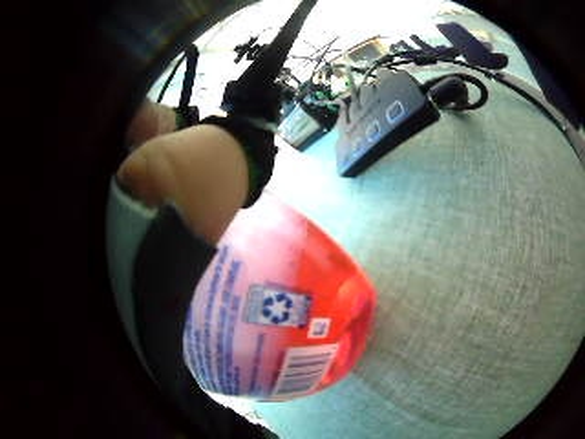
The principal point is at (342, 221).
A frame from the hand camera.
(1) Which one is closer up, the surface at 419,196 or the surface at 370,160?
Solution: the surface at 419,196
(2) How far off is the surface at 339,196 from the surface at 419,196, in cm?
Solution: 8 centimeters
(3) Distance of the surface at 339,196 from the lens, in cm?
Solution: 15 centimeters
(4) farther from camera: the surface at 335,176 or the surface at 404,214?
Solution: the surface at 335,176
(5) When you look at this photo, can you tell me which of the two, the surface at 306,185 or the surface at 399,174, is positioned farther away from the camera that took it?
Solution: the surface at 306,185
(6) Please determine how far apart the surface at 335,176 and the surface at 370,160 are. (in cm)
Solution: 7 centimeters
